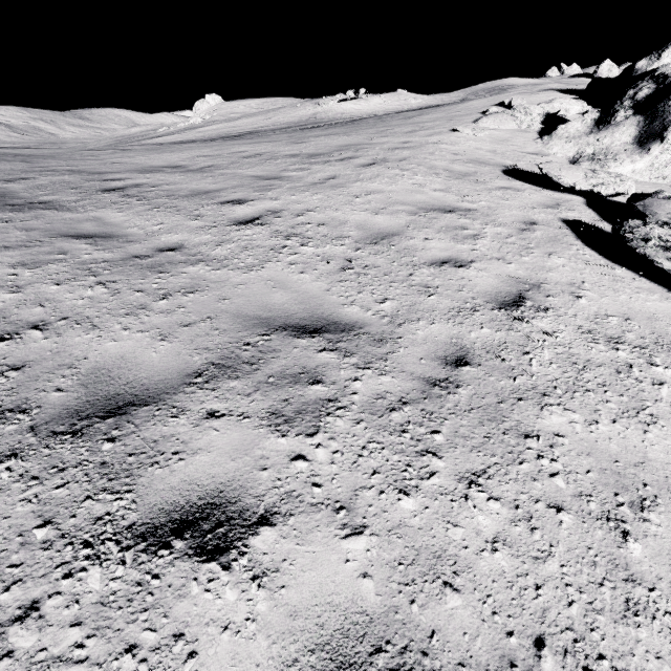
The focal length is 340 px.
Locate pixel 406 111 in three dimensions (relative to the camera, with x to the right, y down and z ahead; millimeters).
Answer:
(3780, -11957, 17922)

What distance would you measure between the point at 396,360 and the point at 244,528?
1.76 m

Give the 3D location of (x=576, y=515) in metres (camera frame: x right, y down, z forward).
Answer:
(1.39, 1.04, 1.94)

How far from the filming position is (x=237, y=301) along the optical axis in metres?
3.64

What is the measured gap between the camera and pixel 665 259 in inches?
167

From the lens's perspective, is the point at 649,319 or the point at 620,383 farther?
the point at 649,319

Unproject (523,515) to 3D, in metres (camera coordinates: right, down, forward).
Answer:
(1.07, 1.02, 1.91)

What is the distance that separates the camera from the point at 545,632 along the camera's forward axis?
1.50m

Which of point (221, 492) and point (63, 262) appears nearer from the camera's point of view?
point (221, 492)

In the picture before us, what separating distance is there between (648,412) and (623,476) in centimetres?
86

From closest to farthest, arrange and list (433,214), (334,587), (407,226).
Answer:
1. (334,587)
2. (407,226)
3. (433,214)

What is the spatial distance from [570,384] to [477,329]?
35.8 inches

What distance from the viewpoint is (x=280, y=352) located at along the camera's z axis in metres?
2.95

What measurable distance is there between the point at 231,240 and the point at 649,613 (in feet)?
17.4

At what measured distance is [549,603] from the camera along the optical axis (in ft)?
5.21

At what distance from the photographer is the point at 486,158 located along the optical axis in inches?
355

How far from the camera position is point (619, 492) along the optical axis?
209 centimetres

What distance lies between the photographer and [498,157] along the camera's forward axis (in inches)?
362

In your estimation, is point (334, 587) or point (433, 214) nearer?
point (334, 587)

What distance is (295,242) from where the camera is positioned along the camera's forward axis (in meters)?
4.91

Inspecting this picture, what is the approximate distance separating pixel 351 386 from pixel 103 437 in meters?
1.70

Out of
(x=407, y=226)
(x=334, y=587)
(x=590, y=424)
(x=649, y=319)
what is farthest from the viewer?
(x=407, y=226)

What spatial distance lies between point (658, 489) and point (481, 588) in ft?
4.84
